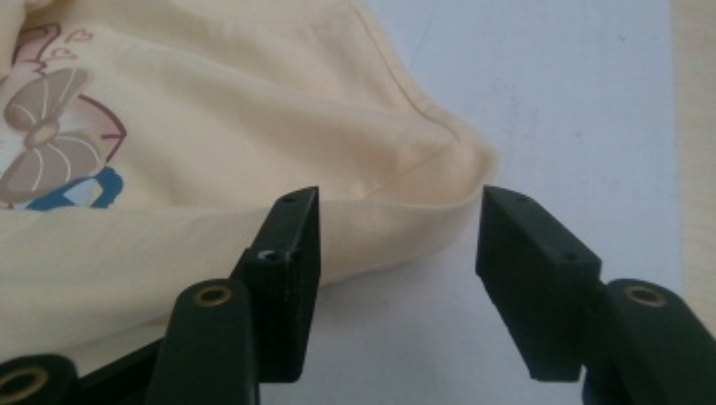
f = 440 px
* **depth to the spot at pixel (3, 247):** 15.7 cm
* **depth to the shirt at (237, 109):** 19.3 cm
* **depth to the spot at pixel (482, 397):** 13.3 cm
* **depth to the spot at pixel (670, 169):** 18.0 cm
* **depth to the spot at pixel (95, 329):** 13.8 cm
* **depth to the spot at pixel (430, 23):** 23.4 cm
